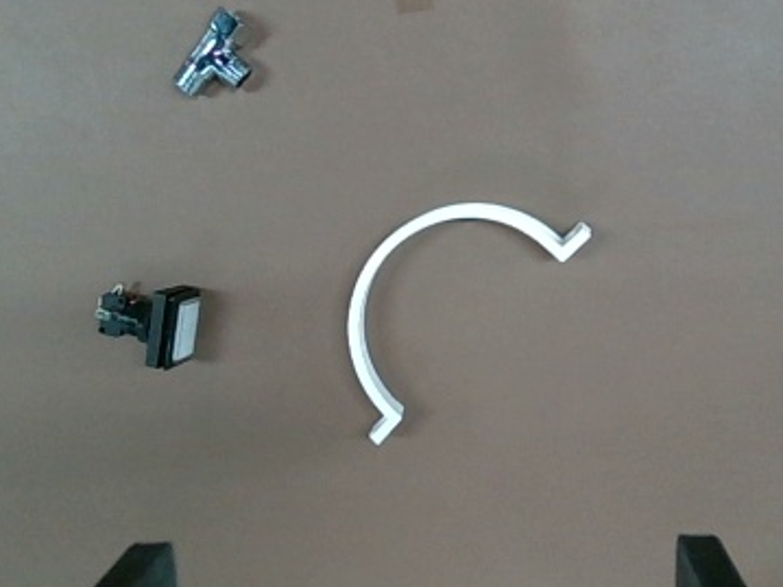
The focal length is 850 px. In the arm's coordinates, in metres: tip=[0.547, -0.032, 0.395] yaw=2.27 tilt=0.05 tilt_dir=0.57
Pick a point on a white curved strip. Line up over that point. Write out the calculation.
White curved strip: at (561, 247)
Going straight down, the gripper lands at: (473, 249)
Gap right in the picture ≈ 0.056 m
Gap up in the picture ≈ 0.003 m
Picture right, in the arm's axes = (cos(yaw), sin(yaw)) = (cos(2.27), sin(2.27)) = (-0.644, 0.765)
Picture up, in the arm's axes = (-sin(yaw), cos(yaw)) = (-0.765, -0.644)
Move = gap right × picture right + gap up × picture up = 0.056 × (-0.644, 0.765) + 0.003 × (-0.765, -0.644) = (-0.038, 0.041) m
Goal = tip + move = (0.547, -0.032) + (-0.038, 0.041) = (0.509, 0.009) m
Distance to move = √((-0.038)² + 0.041²) = 0.056 m
Lined up before the move (within 0.02 m)? 0.056 ≥ 0.02, so no
